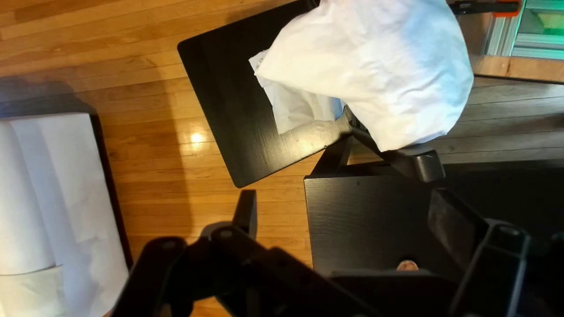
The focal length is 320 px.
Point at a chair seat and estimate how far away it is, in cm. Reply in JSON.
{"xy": [260, 150], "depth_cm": 102.6}
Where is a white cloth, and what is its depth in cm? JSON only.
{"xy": [374, 66], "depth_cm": 37.8}
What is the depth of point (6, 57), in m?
1.76
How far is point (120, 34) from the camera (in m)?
1.54
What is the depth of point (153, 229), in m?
1.83
